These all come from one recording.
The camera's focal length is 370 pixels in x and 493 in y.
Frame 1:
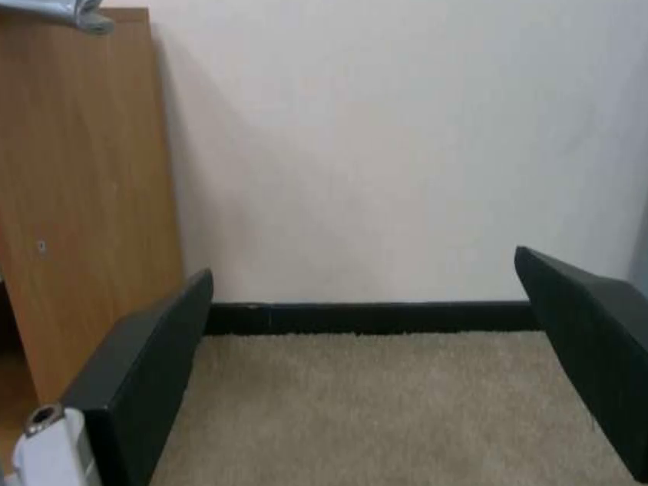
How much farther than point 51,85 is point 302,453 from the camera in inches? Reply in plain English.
The range offset of point 302,453 beyond point 51,85 is 8 inches.
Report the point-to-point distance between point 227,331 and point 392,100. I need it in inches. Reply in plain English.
The 3D distance between point 227,331 and point 392,100 comes to 18 inches.
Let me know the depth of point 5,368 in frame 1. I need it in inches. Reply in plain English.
The camera is separated from point 5,368 in frame 1 by 22 inches.
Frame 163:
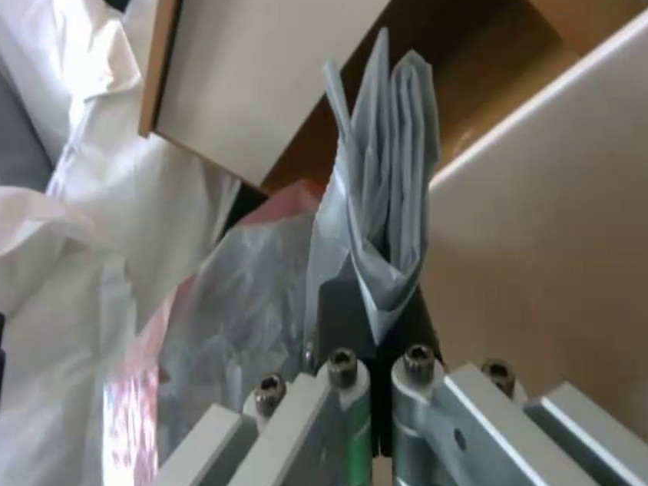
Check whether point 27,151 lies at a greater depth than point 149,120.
Yes.
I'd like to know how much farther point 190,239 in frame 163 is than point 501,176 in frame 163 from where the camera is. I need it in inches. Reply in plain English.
With point 501,176 in frame 163 set to zero depth, point 190,239 in frame 163 sits at 14 inches.
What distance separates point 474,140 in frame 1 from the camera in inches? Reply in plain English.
The depth of point 474,140 in frame 1 is 25 inches.
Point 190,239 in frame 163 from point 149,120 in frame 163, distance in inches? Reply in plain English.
The real-world distance between point 190,239 in frame 163 and point 149,120 in frame 163 is approximately 6 inches.
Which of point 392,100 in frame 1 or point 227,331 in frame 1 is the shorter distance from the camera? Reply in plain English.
In the comparison between point 392,100 in frame 1 and point 227,331 in frame 1, the closer to the camera is point 392,100 in frame 1.
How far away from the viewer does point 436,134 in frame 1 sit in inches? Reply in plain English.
From the lens, point 436,134 in frame 1 is about 24 inches away.
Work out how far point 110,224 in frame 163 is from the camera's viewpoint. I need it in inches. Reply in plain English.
Point 110,224 in frame 163 is at a depth of 20 inches.
